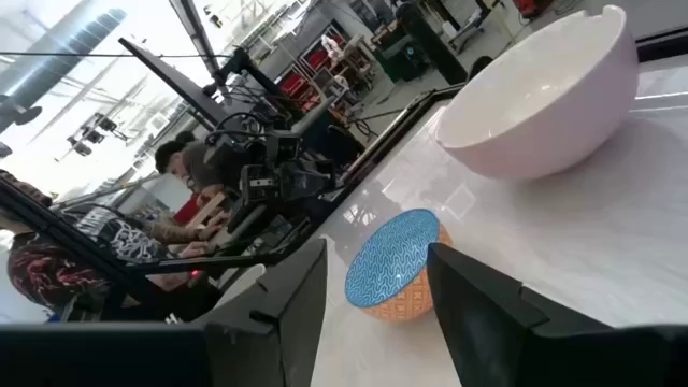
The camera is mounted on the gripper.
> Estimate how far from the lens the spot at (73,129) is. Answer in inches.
About 126.9 in
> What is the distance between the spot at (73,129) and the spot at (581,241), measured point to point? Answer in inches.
About 160.7 in
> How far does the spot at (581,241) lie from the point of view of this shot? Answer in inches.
About 10.6 in
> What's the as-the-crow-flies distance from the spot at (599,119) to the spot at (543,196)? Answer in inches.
About 3.3 in
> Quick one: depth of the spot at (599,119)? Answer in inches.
About 10.8 in
